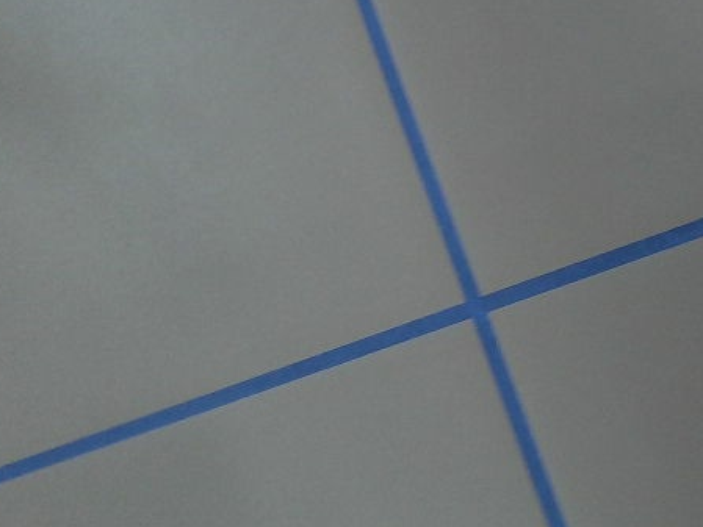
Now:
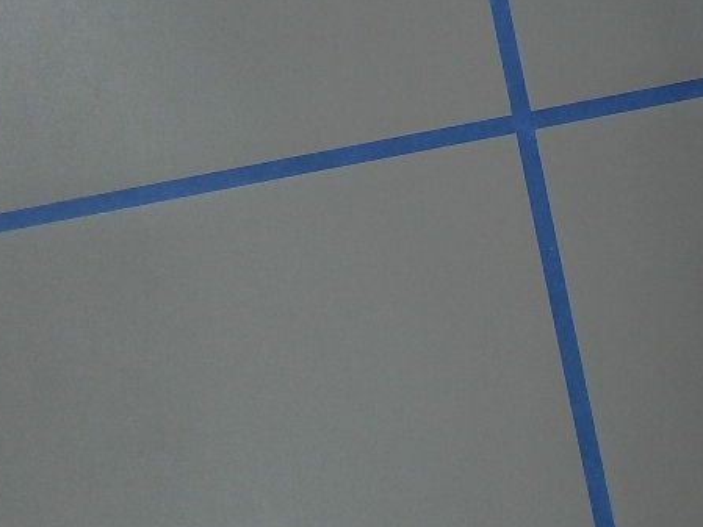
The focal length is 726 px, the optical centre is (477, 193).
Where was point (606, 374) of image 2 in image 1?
out of view
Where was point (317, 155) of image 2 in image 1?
[302, 363]
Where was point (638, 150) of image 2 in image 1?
[583, 319]
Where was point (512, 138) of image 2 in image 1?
[468, 323]
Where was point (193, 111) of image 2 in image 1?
[197, 338]
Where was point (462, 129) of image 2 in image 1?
[422, 321]
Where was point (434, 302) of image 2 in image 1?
[419, 485]
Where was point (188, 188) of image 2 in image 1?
[201, 406]
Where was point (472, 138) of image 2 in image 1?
[432, 329]
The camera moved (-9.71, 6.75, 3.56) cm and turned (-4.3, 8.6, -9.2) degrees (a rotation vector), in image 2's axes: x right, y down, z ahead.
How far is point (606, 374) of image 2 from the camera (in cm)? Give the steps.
In image 1: out of view, so can't triangulate
Estimated depth ≈ 38.1 cm
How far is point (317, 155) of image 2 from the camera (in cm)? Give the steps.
In image 1: (302, 363)
Lens distortion: small
Without the rotation = (302, 363) rotated by (4.3, -8.6, 9.2) degrees = (163, 274)
Disparity in x = 163 − 317 = -154 px
Pixels from centre = 163 − 477 = -314 px
Depth = (focal length × move right − pixels from centre × move ahead) / disparity = (726 × (-9.71) − (-314) × 3.56) / (-154) = (-7049.46 − (-1117.84)) / (-154) = -5931.62 / (-154) = 38.5 cm
